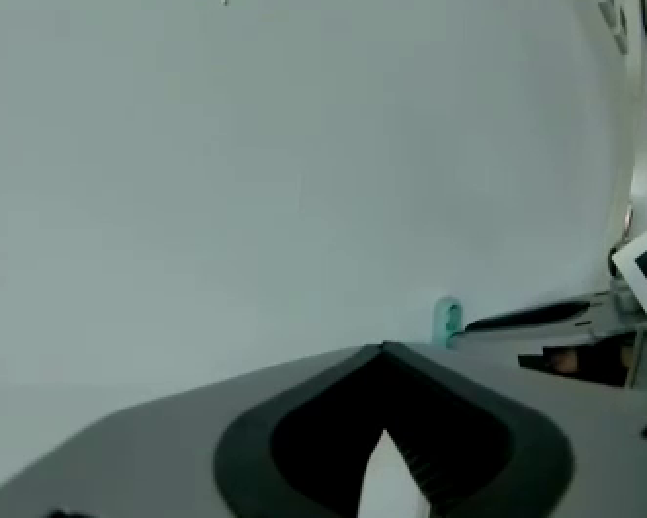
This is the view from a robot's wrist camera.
The distance from the camera to the point at (475, 210) comes out to 195 millimetres.
Out of the point at (474, 43) and the point at (137, 176), the one further from the camera is the point at (474, 43).
Measured from the camera, the point at (614, 61) is 283 millimetres away.
Going straight from the point at (215, 311) to the point at (614, 159) covers 670 millimetres.
From the point at (474, 43) to the point at (450, 366) it is 195 millimetres.
Going straight from the point at (137, 176) to the point at (614, 61) covers 676 millimetres.
Measured from the camera, the point at (614, 159) is 370 millimetres away.
